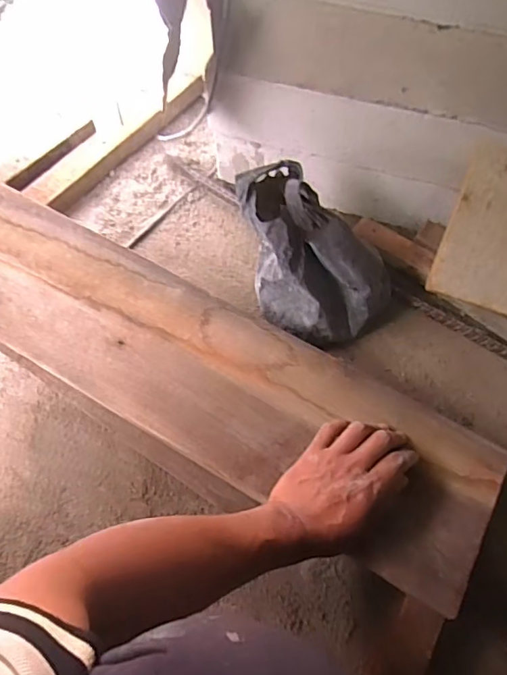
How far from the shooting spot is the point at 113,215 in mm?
795

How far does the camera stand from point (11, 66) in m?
1.044

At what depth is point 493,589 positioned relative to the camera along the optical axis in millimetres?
542

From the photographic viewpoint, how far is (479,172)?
597mm

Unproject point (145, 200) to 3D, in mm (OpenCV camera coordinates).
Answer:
(-175, -223, 806)

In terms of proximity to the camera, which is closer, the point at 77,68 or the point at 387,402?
the point at 387,402

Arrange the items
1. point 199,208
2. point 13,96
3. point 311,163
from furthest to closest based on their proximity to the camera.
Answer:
point 13,96 > point 199,208 > point 311,163

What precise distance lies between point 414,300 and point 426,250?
71 mm

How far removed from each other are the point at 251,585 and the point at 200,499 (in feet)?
0.366

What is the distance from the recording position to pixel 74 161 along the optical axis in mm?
798

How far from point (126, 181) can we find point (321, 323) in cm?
42.4

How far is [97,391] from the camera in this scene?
56.6 centimetres

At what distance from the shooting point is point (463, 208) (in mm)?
601

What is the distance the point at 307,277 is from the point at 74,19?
37.95 inches

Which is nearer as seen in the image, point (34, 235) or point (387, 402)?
point (387, 402)

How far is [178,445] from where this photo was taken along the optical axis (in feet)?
1.778

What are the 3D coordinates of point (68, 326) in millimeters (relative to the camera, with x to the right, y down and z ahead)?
(-225, -14, 603)

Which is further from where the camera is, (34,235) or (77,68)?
(77,68)

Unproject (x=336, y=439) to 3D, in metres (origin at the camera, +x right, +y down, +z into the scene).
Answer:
(0.085, 0.105, 0.506)

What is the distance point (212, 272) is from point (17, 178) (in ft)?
1.122

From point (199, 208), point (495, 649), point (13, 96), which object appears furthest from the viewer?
point (13, 96)

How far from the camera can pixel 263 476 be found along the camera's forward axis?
527 millimetres

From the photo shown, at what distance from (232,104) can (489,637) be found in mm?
707
